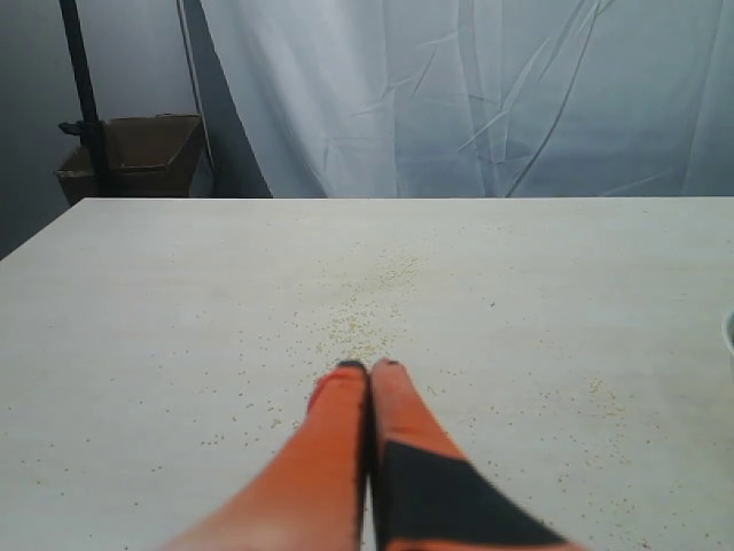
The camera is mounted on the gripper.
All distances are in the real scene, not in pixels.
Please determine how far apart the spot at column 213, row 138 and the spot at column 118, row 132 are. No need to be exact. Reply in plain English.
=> From the spot at column 213, row 138 to the spot at column 118, row 132 it is 0.19 m.
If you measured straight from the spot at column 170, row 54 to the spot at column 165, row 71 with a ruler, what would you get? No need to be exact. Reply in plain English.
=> The vector from the spot at column 170, row 54 to the spot at column 165, row 71 has a length of 0.04 m.
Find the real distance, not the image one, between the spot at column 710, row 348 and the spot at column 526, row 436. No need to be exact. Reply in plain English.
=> Measured point to point, the spot at column 710, row 348 and the spot at column 526, row 436 are 0.18 m apart.
